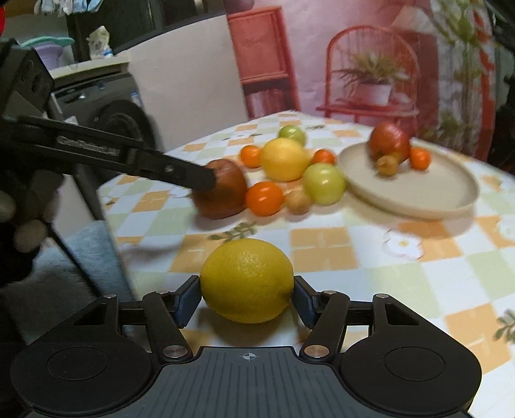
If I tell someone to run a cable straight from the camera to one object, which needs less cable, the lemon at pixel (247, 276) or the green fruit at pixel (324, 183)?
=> the lemon
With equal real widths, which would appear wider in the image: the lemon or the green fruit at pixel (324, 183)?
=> the lemon
